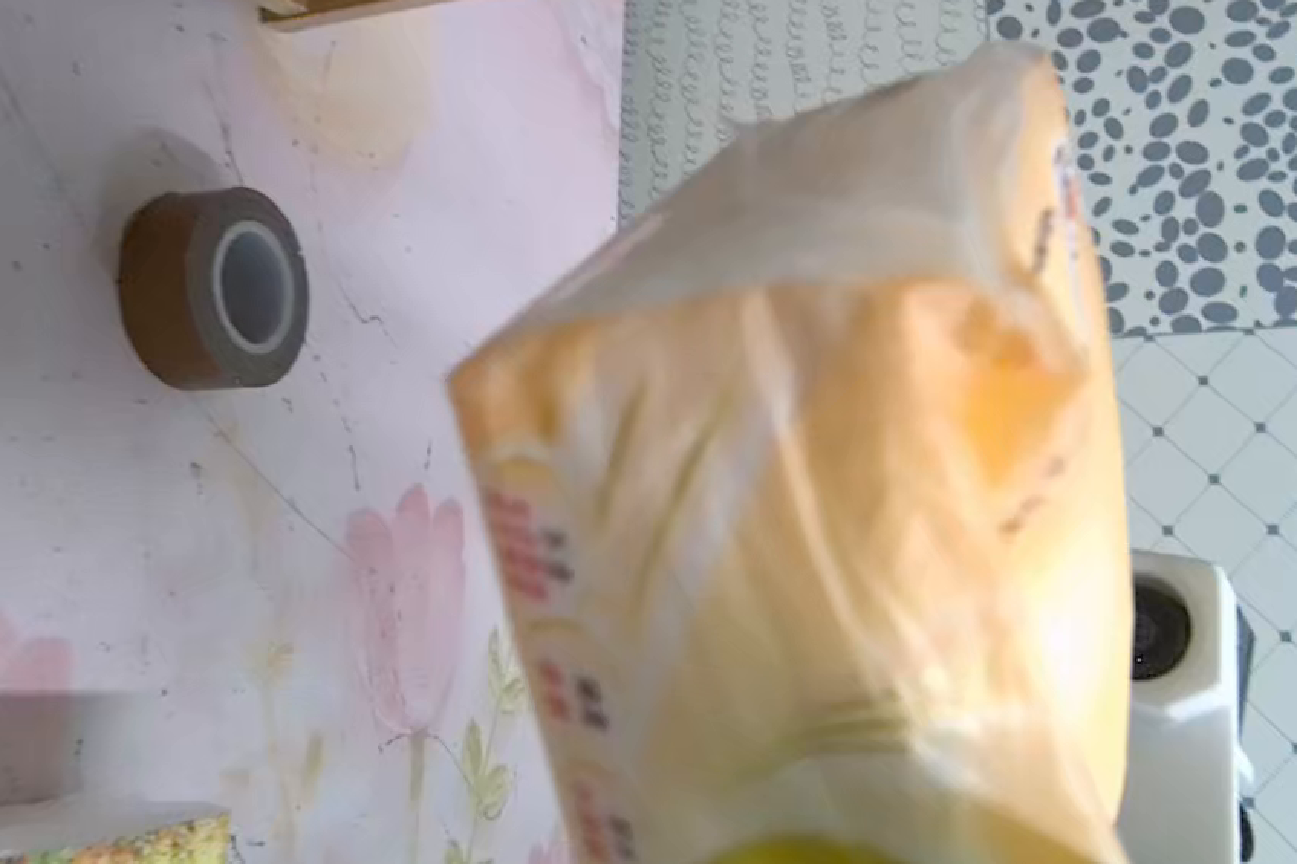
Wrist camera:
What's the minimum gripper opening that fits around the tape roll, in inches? 2.2
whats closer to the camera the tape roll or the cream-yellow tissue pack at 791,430 cream-yellow tissue pack
